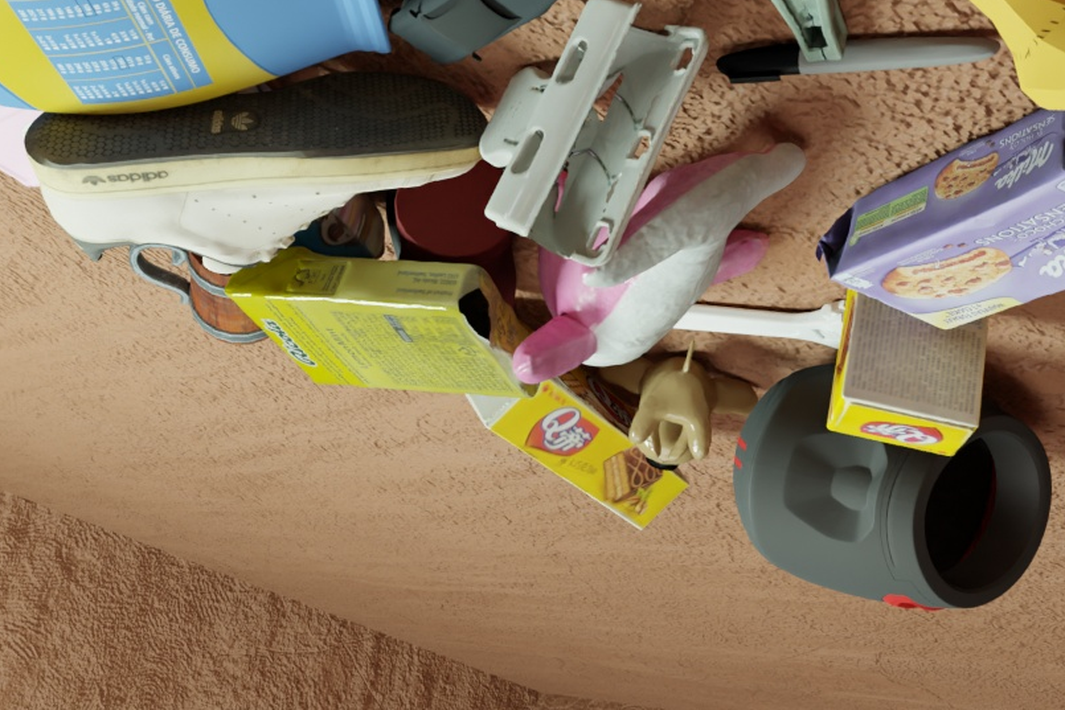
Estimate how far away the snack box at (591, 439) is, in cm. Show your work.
Edge pixels: (465, 395), (652, 520)
Physical span across the view ≈ 18.6 cm
Span in pixels = sqrt((652 - 465)^2 + (520 - 395)^2) = 225 px
Focal length ≈ 1210 px
Distance from the camera = focal length * physical span / span in pixels = 1210 * 18.6 / 225 = 100.0 cm
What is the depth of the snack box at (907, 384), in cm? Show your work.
Edge pixels: (835, 360), (982, 391)
Physical span across the view ≈ 9.3 cm
Span in pixels = sqrt((982 - 835)^2 + (391 - 360)^2) = 150 px
Distance from the camera = focal length * physical span / span in pixels = 1210 * 9.3 / 150 = 75.0 cm
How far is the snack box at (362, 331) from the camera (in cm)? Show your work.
Edge pixels: (233, 299), (525, 329)
Physical span across the view ≈ 18.8 cm
Span in pixels = sqrt((525 - 233)^2 + (329 - 299)^2) = 294 px
Distance from the camera = focal length * physical span / span in pixels = 1210 * 18.8 / 294 = 77.4 cm
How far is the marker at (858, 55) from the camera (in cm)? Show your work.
Edge pixels: (717, 66), (999, 43)
Physical span across the view ≈ 13.6 cm
Span in pixels = sqrt((999 - 717)^2 + (66 - 43)^2) = 283 px
Distance from the camera = focal length * physical span / span in pixels = 1210 * 13.6 / 283 = 58.1 cm
